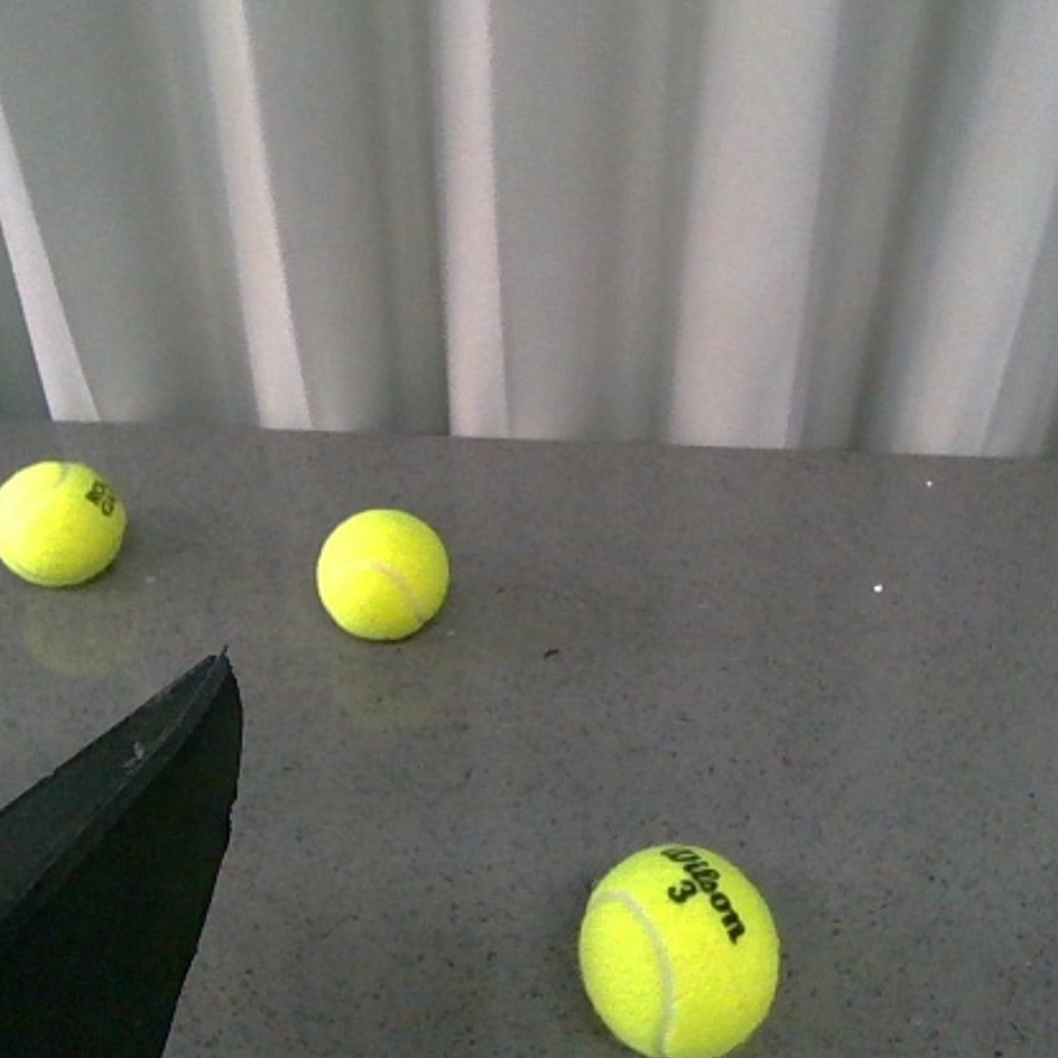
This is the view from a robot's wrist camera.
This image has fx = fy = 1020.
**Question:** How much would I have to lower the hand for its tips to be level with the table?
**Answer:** I'd estimate 27.9 centimeters.

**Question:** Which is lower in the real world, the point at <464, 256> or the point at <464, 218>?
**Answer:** It's the point at <464, 256>.

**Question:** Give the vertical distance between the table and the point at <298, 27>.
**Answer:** Its height is 27.4 centimeters.

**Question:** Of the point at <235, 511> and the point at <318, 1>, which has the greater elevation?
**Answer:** It's the point at <318, 1>.

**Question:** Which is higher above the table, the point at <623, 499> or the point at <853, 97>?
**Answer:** The point at <853, 97> is higher.

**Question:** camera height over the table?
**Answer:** The camera is at 34.8 centimeters.

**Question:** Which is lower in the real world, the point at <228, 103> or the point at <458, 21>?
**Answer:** It's the point at <228, 103>.

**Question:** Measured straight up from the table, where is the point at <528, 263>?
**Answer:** Its height is 13.3 centimeters.

